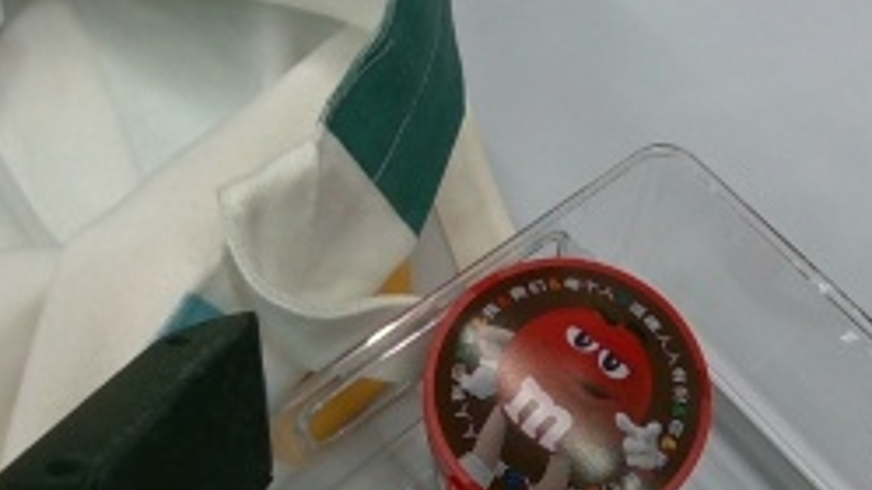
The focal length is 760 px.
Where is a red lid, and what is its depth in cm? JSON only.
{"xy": [565, 376], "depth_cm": 16.6}
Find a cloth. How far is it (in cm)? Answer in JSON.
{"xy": [117, 96], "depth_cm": 29.0}
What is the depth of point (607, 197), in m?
0.284
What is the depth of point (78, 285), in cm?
18.3
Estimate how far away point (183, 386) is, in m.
0.077
